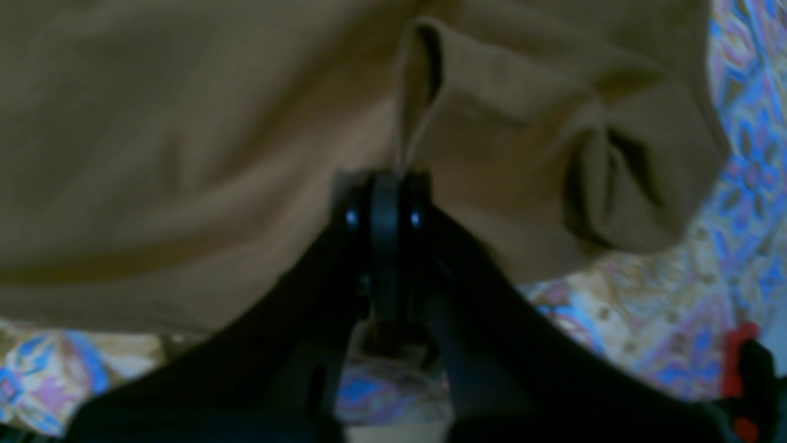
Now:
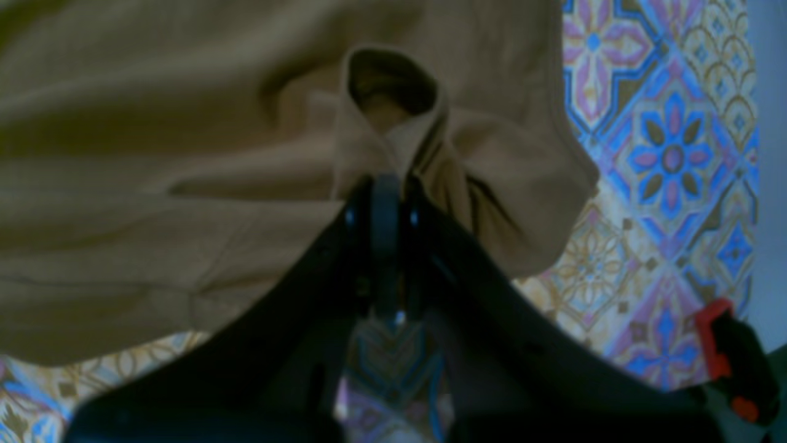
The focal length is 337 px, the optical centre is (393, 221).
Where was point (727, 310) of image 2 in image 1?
[752, 334]
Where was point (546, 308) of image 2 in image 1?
[601, 305]
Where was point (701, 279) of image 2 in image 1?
[741, 301]
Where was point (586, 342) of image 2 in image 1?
[629, 346]
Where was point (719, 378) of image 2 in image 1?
[728, 398]
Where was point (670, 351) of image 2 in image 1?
[699, 366]
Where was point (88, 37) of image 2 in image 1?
out of view
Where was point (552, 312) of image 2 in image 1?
[606, 310]
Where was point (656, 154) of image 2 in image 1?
[745, 168]
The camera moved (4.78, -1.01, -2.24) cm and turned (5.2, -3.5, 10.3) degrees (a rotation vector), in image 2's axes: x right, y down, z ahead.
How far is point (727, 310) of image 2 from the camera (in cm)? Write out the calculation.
Same point in image 1: (752, 334)
Lens distortion: too large to triangulate
Depth by eye ~ 23.5 cm
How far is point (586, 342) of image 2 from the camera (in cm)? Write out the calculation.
Same point in image 1: (629, 346)
Lens distortion: small
Corrected for the turn = (629, 346) rotated by (-5.2, 3.5, -10.3) degrees = (693, 338)
Parallax in x = 693 - 586 = 107 px
Pixels from centre = 693 - 393 = 300 px
Depth = (focal length * move right - pixels from centre * move ahead) / parallax = (337 * 4.78 - 300 * (-2.24)) / 107 = (1610.86 - (-672)) / 107 = 2282.86 / 107 = 21.3 cm
